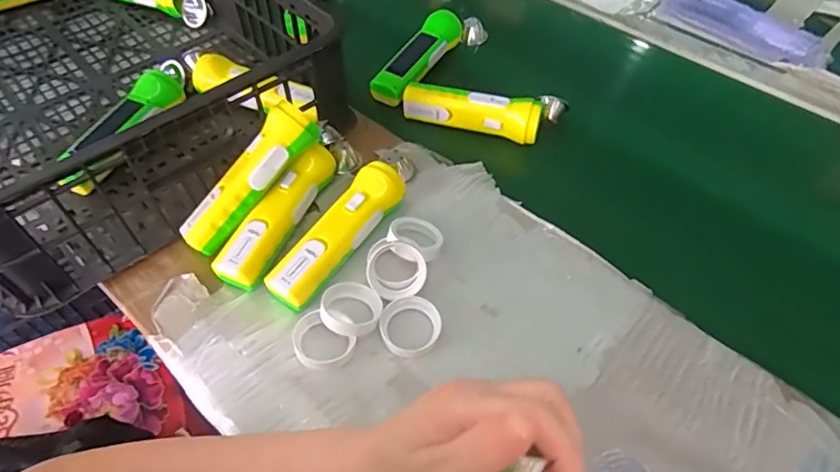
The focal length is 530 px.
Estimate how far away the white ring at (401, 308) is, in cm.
47.6
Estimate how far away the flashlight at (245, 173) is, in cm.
52.0
